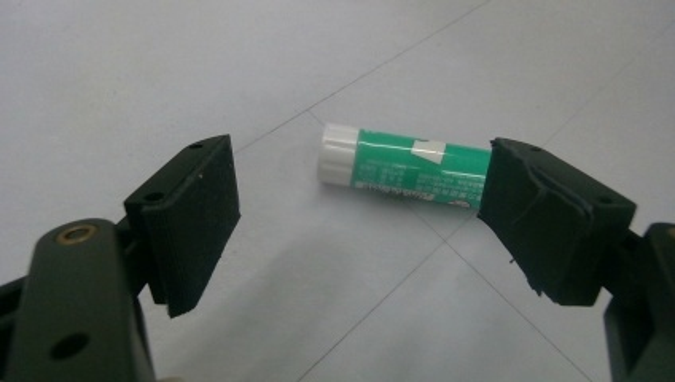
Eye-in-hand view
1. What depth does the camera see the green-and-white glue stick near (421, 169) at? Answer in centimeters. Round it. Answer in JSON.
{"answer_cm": 14}
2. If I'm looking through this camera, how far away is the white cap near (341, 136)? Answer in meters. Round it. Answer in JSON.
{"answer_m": 0.14}
